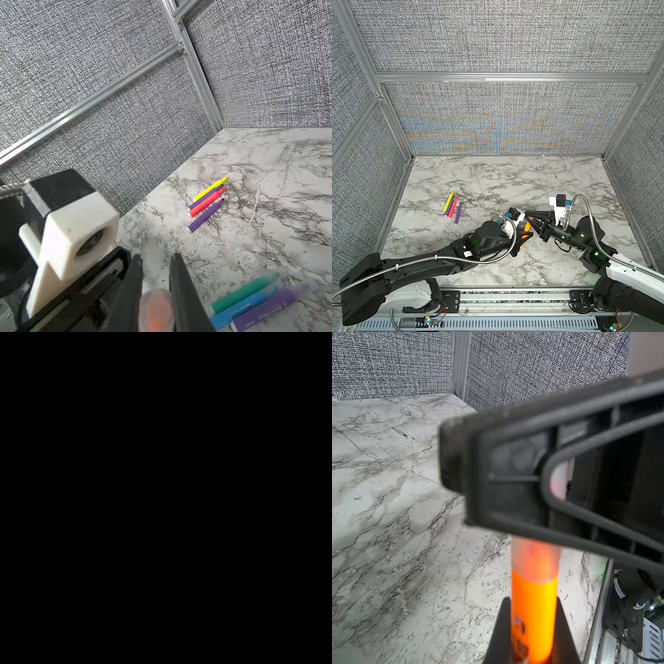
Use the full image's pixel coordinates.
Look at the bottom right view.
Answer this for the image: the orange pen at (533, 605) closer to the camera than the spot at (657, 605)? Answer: yep
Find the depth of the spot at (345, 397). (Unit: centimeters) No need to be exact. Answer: The camera is 54 centimeters from the spot at (345, 397).
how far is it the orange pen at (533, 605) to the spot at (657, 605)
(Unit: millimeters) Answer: Best guess: 444 millimeters.
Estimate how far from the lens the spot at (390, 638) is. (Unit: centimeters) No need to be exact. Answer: The camera is 23 centimeters from the spot at (390, 638).
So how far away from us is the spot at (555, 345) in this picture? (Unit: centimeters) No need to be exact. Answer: I'd say 51 centimeters.
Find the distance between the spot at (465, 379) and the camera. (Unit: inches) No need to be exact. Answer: The spot at (465, 379) sits about 29 inches away.
